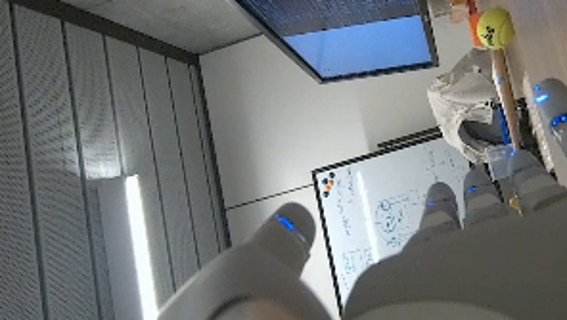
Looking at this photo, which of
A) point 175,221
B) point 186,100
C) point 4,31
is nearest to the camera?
point 4,31

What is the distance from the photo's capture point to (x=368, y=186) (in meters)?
2.003

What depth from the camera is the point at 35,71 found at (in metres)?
1.842

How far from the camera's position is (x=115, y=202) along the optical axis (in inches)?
75.63

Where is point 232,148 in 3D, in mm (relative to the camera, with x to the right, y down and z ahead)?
(-269, -73, 2713)

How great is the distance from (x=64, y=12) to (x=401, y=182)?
1.563m

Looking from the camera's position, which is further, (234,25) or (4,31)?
(234,25)

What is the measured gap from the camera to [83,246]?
1.857 m

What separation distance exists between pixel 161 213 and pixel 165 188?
0.125m

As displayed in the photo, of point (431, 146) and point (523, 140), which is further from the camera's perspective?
point (431, 146)

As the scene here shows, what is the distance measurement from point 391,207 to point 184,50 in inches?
59.56

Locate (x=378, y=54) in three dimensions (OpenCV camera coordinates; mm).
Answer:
(244, -250, 1061)

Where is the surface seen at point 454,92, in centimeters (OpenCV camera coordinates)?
(58.8, -21.0, 136.4)

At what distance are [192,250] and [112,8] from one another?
1103 millimetres

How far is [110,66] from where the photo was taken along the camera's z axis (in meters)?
2.171

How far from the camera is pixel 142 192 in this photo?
2171 millimetres

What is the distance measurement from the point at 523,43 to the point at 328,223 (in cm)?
170.4

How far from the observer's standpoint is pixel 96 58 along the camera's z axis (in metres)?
2.103

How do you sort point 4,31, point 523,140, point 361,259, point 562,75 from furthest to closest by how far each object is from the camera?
point 361,259 > point 4,31 > point 523,140 > point 562,75

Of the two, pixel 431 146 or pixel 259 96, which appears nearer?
pixel 431 146

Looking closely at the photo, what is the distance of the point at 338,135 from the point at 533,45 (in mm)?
2083

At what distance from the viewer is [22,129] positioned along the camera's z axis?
5.752 feet

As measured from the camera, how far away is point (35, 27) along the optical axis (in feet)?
6.165
